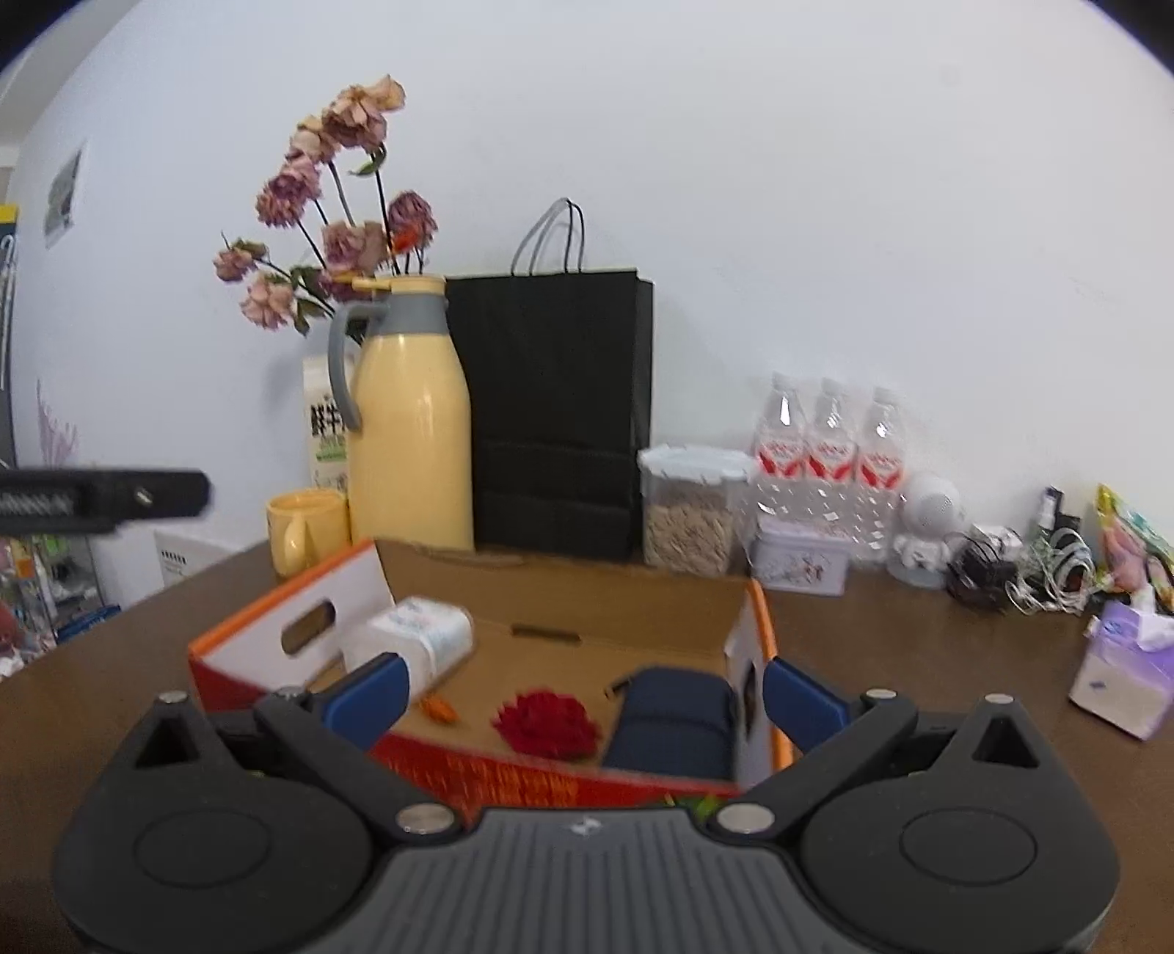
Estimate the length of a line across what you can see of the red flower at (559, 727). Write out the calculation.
Real size: about 6.4 cm
Edge pixels: (495, 714), (601, 736)
Apparent size = sqrt((601 - 495)^2 + (736 - 714)^2) = 108 px
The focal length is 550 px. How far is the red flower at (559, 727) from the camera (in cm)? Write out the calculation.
Depth = focal length * real size / apparent size = 550 * 6.4 / 108 = 32.6 cm
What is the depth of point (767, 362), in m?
0.631
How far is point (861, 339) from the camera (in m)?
0.586
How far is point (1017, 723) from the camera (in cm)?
6.7
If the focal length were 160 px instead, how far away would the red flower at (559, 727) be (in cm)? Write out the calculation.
Depth = focal length * real size / apparent size = 160 * 6.4 / 108 = 9.5 cm
